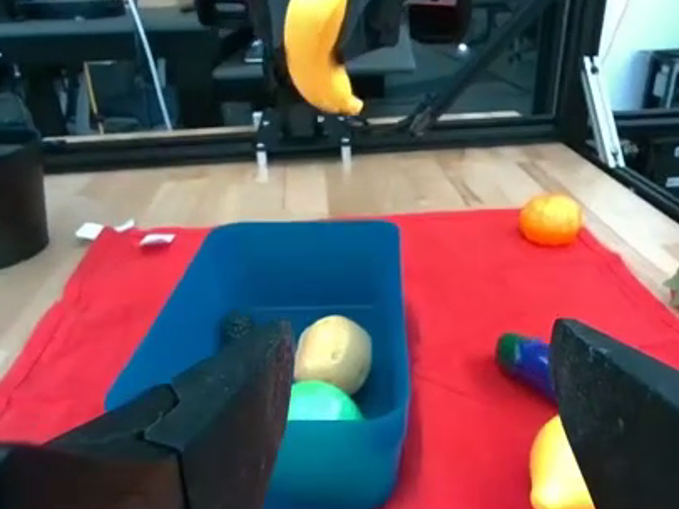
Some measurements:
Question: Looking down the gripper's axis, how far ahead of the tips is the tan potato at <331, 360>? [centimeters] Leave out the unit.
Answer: 15.6

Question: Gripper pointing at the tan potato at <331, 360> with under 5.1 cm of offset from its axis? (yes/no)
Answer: No.

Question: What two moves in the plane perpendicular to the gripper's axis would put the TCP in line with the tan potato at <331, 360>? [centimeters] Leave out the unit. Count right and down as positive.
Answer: [-3.5, 10.0]

